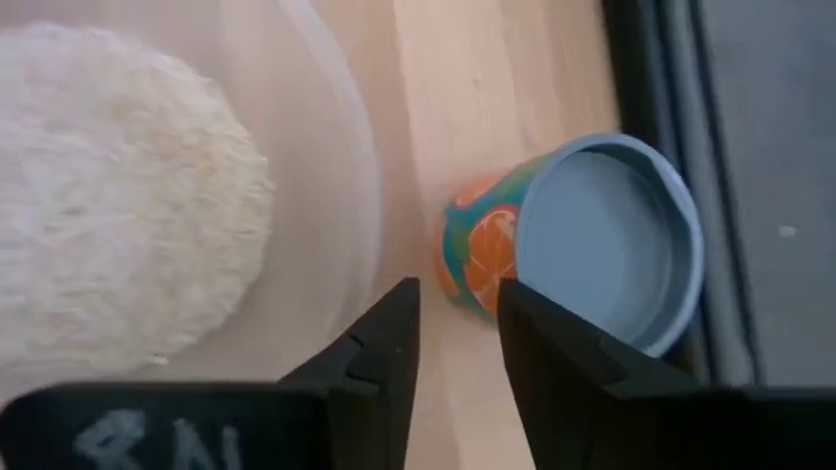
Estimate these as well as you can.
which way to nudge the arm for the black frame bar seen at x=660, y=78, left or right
right
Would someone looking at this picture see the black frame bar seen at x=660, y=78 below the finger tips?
no
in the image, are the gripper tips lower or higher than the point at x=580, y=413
higher
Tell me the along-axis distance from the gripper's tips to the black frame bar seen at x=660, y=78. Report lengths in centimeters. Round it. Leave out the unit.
10
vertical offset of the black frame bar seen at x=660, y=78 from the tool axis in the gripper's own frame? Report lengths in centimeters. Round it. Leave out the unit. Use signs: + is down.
-6
